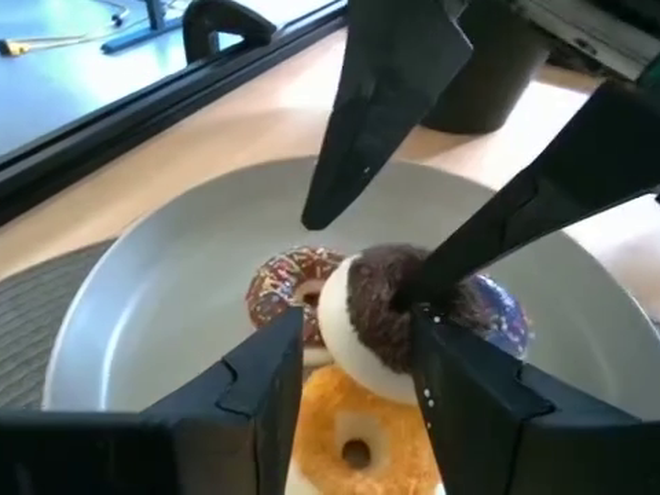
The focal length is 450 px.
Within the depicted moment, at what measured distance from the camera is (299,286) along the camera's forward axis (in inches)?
6.15

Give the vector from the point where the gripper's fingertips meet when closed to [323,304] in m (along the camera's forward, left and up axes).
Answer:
(0.016, 0.008, 0.004)

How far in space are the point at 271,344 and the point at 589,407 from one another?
0.051 meters

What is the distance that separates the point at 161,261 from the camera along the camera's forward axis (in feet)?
0.548

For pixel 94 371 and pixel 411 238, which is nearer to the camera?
pixel 94 371

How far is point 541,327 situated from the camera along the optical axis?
0.573ft

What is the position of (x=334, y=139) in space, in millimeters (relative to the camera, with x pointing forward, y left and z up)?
(127, -1, 31)

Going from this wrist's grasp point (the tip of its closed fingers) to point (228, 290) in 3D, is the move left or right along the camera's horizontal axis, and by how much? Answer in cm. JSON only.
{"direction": "left", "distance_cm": 4.6}

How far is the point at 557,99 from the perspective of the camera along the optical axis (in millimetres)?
344

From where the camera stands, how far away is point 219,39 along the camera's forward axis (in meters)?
0.349

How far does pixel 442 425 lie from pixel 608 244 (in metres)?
0.186

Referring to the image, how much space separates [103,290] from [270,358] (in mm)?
99

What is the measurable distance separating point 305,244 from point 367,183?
2.46 inches

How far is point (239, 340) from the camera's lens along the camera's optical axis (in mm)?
159

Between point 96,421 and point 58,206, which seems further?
point 58,206

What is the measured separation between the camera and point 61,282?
174 mm

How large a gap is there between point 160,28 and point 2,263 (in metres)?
3.071

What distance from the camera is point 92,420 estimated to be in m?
0.034

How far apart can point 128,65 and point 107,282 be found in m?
2.600

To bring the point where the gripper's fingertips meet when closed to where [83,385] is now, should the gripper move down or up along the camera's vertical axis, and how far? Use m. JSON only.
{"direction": "down", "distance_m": 0.020}

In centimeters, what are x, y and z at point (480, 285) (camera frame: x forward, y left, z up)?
(14.2, -4.7, -1.2)

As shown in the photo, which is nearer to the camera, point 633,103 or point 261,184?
point 633,103

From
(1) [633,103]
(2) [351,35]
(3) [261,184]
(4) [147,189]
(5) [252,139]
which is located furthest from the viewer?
(5) [252,139]

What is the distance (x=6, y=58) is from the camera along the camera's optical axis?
7.396 ft

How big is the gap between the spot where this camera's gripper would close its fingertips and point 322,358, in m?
0.033

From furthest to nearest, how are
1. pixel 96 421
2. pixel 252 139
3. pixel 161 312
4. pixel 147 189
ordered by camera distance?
pixel 252 139 → pixel 147 189 → pixel 161 312 → pixel 96 421

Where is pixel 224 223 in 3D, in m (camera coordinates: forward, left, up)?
(0.187, 0.045, 0.010)
